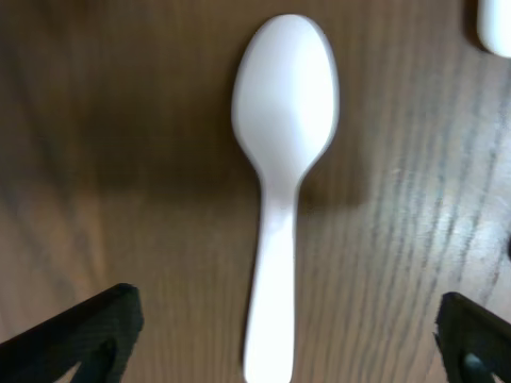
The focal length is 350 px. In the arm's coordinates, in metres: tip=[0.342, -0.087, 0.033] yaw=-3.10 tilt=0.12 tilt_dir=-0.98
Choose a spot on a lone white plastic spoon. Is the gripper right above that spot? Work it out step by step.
Lone white plastic spoon: at (281, 160)
Where the gripper would land: (293, 241)
Gap right in the picture ~ -0.005 m
Gap up in the picture ~ 0.033 m
Picture right, in the arm's axes = (cos(yaw), sin(yaw)) = (cos(-3.10), sin(-3.10)) = (-0.999, -0.042)
Picture up, in the arm's axes = (-sin(yaw), cos(yaw)) = (0.042, -0.999)
Move = gap right * picture right + gap up * picture up = -0.005 * (-0.999, -0.042) + 0.033 * (0.042, -0.999) = (0.006, -0.033) m
Goal = tip + move = (0.342, -0.087) + (0.006, -0.033) = (0.348, -0.120) m
Length of the move = sqrt(0.006**2 + (-0.033)**2) = 0.034 m
Lined up (within 0.02 m)? 0.034 >= 0.02, so no
